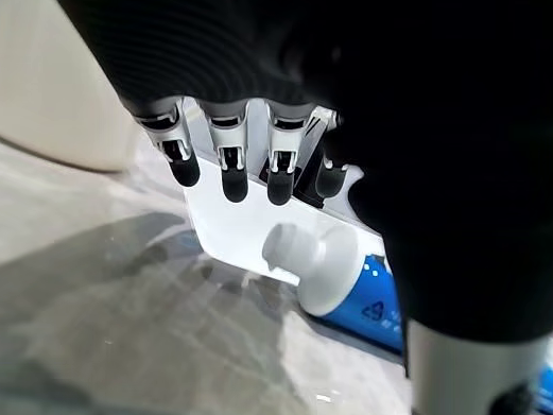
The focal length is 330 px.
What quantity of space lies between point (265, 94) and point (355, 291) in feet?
0.411

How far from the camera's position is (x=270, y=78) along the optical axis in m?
0.082

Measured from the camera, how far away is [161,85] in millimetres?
88

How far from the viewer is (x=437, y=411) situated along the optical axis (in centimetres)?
7.4

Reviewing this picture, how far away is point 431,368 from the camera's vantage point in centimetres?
7.2

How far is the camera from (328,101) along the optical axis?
6.5cm

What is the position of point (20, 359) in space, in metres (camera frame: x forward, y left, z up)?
(0.105, 0.087, -0.051)

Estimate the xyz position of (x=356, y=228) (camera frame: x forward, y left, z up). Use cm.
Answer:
(18.7, -4.4, -1.2)

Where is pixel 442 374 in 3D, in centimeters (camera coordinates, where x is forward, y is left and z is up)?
(7.0, -3.6, -3.6)

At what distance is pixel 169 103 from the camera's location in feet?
0.380

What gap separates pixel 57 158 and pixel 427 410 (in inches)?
10.17

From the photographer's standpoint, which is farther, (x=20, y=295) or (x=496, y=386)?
(x=20, y=295)

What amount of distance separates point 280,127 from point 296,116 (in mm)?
17

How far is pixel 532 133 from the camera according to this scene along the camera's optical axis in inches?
1.92

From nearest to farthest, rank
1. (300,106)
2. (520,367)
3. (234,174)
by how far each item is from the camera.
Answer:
(520,367), (300,106), (234,174)

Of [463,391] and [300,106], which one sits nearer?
[463,391]

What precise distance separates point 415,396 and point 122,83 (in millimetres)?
111

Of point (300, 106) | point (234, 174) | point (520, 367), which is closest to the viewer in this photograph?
point (520, 367)

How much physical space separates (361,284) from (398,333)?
1.91 inches

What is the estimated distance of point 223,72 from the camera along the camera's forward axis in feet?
0.267

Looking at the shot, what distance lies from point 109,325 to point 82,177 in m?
0.134

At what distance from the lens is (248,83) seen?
0.085 m

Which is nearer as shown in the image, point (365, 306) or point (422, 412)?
point (422, 412)
